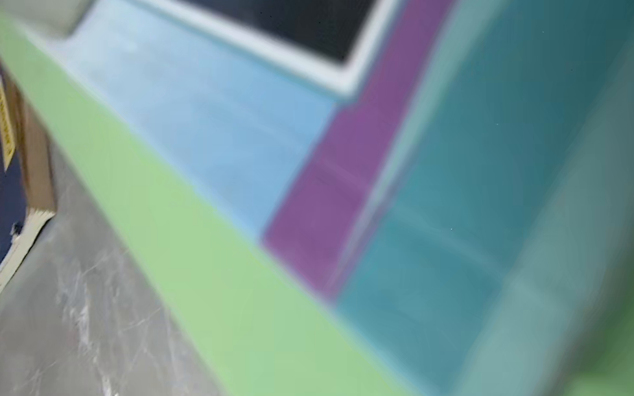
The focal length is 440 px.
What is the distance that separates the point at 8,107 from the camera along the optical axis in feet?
1.58

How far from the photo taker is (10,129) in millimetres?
467

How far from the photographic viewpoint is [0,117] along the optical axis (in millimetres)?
495

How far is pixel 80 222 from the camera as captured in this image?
14.79 inches

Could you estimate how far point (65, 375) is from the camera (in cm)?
34.6

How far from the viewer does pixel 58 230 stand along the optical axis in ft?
1.31

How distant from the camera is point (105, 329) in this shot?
12.67 inches
